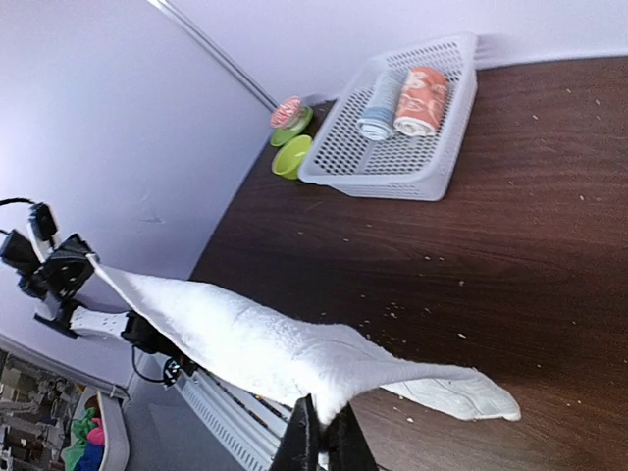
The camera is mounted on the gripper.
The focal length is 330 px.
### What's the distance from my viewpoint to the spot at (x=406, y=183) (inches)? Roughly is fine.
16 inches

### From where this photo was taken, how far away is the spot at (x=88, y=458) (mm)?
567 millimeters

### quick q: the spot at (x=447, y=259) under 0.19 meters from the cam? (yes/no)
no

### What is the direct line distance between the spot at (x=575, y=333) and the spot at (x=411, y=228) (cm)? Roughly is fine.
28 centimeters

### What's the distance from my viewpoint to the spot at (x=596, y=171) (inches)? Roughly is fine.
13 inches

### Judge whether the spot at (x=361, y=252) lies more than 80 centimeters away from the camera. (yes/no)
no

